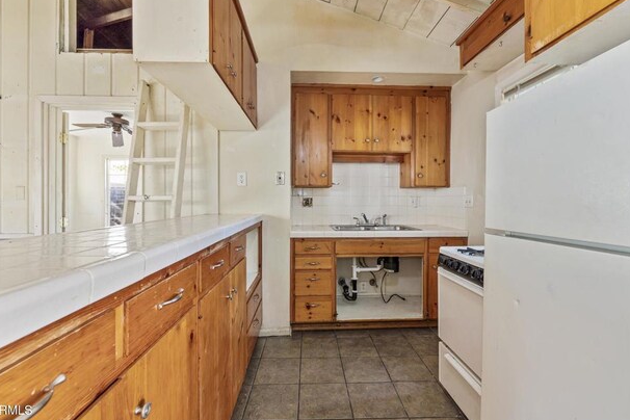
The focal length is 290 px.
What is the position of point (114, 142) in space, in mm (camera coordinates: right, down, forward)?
(-2317, -778, 3412)

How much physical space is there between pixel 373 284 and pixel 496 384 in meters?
2.04

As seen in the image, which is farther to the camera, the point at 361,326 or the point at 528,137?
the point at 361,326

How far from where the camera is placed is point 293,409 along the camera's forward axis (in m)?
1.57

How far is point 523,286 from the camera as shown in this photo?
0.90 meters

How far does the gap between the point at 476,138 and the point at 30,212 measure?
144 inches

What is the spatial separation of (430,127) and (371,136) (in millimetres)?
589

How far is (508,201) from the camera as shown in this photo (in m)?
0.97

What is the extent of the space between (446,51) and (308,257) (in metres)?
2.12

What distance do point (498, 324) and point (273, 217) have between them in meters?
1.77

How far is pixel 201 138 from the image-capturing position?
2.42 metres

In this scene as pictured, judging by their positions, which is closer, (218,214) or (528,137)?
(528,137)

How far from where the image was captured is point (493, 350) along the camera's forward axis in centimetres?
105

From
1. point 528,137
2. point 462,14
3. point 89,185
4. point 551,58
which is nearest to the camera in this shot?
point 528,137

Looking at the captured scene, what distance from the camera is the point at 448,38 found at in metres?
2.40

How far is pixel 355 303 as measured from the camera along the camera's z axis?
2.90 m

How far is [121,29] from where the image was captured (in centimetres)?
319

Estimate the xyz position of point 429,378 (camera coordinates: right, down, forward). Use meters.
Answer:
(0.72, 1.06, 1.82)

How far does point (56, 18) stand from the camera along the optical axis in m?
2.33

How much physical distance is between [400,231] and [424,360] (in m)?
0.97

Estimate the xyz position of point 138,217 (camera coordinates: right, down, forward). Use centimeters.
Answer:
(-148, 6, 248)

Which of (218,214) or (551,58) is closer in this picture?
(551,58)

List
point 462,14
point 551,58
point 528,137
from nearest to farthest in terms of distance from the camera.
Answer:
point 528,137, point 551,58, point 462,14
